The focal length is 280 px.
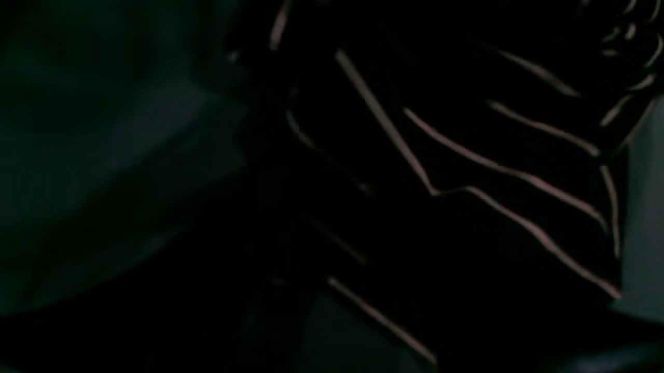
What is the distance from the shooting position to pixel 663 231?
0.17 meters
